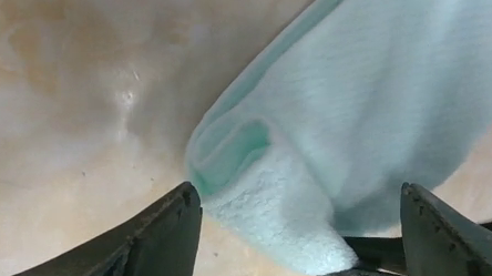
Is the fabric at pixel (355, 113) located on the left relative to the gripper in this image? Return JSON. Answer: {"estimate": false}
